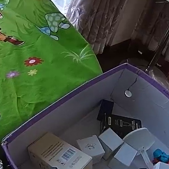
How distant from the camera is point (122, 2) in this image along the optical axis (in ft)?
3.93

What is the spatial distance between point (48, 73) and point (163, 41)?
109.1cm

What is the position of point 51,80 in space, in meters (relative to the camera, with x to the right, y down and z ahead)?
(-0.057, -0.008, 0.325)

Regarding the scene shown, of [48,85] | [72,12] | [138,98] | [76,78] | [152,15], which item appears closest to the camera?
[48,85]

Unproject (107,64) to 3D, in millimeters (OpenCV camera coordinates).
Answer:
(176, -157, 1452)

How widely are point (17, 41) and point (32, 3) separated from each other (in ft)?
0.39

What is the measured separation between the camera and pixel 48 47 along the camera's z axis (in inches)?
15.19

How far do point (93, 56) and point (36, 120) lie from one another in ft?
0.65

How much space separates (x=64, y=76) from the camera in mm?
341

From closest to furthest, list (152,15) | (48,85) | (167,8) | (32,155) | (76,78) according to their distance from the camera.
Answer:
(32,155)
(48,85)
(76,78)
(167,8)
(152,15)

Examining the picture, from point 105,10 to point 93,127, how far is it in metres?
0.88

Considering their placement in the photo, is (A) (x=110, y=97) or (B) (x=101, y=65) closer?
(A) (x=110, y=97)

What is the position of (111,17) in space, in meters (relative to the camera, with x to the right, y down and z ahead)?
(0.171, -0.453, 1.198)

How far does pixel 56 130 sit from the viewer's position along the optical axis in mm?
336

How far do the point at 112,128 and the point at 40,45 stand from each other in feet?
0.74

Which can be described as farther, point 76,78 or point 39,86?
point 76,78

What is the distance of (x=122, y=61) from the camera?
1.53m

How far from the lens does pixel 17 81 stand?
0.31 m

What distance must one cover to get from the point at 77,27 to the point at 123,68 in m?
0.76

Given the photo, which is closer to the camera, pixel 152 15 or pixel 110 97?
pixel 110 97

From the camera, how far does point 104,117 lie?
1.262 feet

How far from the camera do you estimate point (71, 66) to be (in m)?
0.36

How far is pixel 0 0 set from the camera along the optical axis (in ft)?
1.61
